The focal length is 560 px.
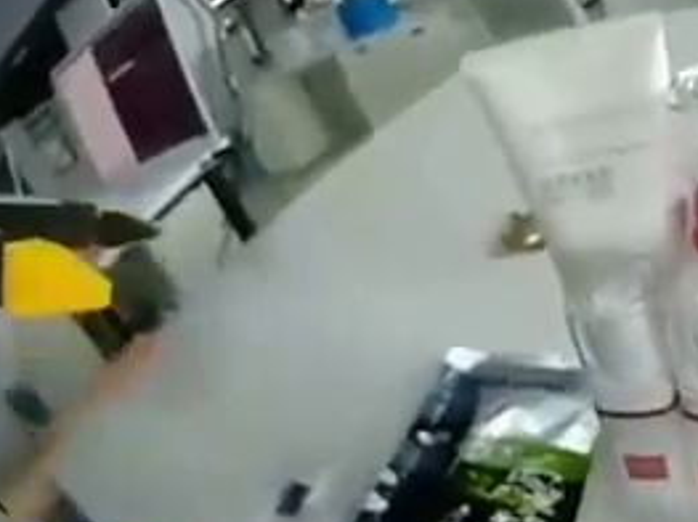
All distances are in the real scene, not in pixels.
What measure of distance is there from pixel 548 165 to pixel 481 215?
345mm

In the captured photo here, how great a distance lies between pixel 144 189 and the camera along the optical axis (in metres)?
0.726

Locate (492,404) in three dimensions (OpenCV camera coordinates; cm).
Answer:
(7.7, 7.9, 29.4)

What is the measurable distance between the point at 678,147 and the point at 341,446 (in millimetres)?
266

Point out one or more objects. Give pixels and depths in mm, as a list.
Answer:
- flat green-and-black sachet [481, 494]: 248 mm
- white tube [587, 213]: 163 mm

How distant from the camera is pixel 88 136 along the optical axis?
881 millimetres

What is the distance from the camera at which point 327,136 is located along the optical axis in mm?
3809

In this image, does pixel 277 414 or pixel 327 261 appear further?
pixel 327 261

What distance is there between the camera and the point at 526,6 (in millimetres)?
1910

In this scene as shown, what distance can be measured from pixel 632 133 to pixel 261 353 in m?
0.400

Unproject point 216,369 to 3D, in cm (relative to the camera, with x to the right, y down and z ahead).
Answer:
(-12.8, 9.8, 51.4)

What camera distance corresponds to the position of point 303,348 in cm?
46.2

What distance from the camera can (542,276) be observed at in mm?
377

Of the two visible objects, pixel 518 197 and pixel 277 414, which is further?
pixel 518 197

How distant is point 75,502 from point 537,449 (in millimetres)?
429

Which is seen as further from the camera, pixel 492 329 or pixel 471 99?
pixel 471 99

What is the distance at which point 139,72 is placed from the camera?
740 millimetres

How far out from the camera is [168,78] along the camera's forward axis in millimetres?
716
